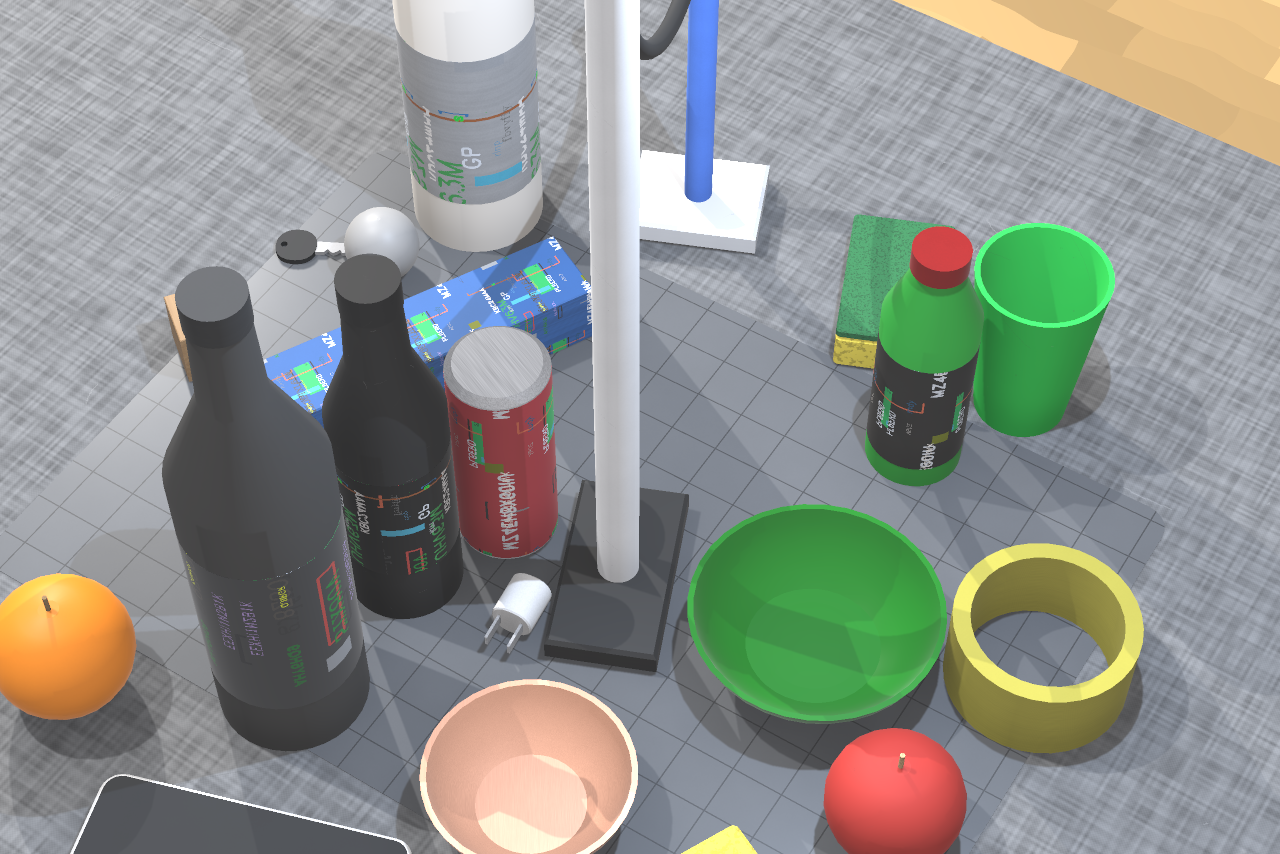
Depth estimate for pixel (x=343, y=701), please.

The camera sees pixel (x=343, y=701) at a depth of 1182 mm.

Distance of the can at (x=502, y=440) from the lens?

Along the camera's viewing axis, the can at (x=502, y=440) is 1180 mm out.

Let me know the depth of the bottle at (x=391, y=450).

The bottle at (x=391, y=450) appears at a camera distance of 1131 mm.

Depth estimate for pixel (x=235, y=697), please.

The distance from the camera to pixel (x=235, y=697) comes out to 1166 mm.

